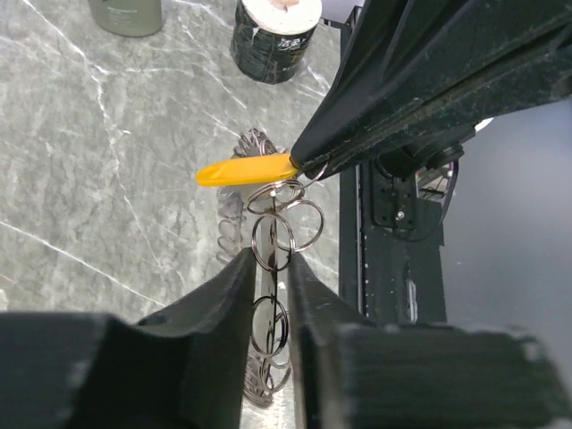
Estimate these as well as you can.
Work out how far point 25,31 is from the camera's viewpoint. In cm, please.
about 42.6 cm
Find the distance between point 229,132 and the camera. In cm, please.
about 45.9 cm
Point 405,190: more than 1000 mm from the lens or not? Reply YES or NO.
NO
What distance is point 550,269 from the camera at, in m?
about 0.533 m
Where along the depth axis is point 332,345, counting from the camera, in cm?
about 3.3 cm
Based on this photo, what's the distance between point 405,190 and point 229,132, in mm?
about 256 mm
